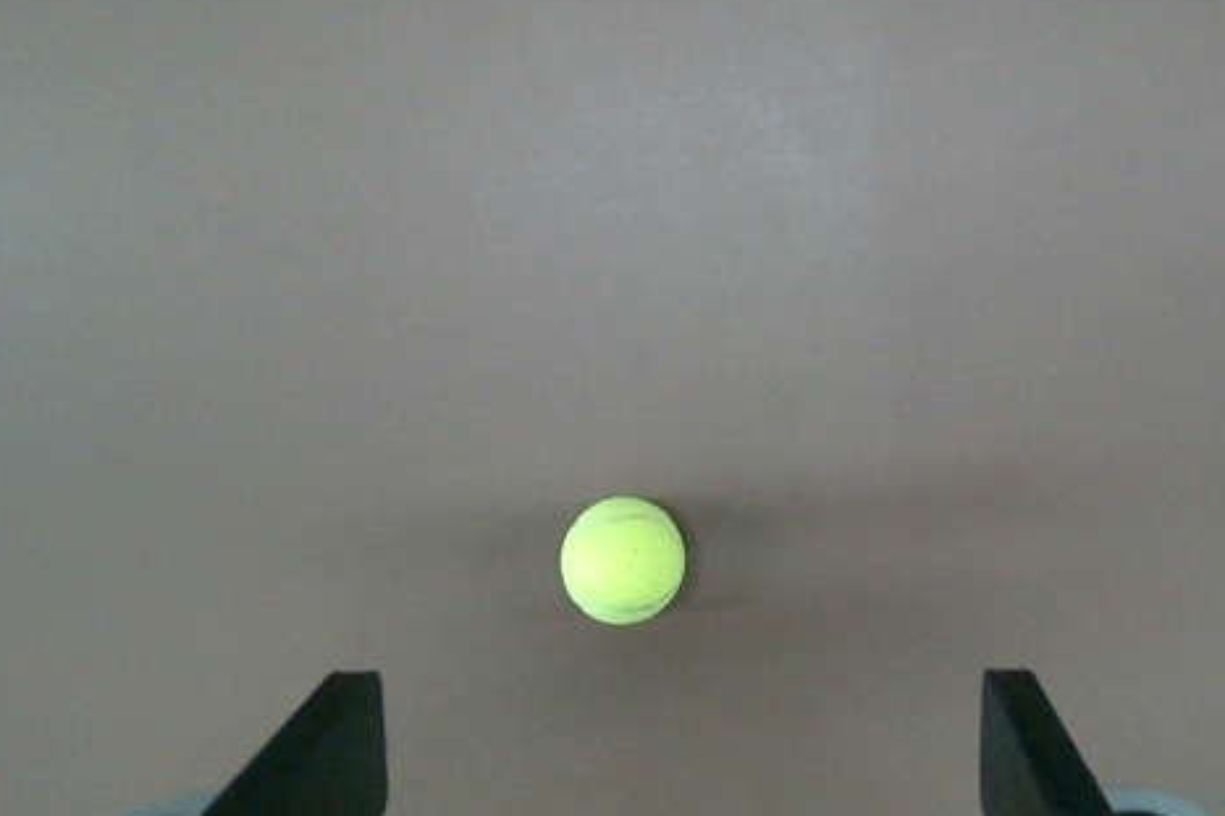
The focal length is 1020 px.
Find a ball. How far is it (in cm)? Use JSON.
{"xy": [625, 560], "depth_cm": 51.5}
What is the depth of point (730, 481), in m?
0.558
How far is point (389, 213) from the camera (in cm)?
55.0
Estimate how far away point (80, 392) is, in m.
0.553
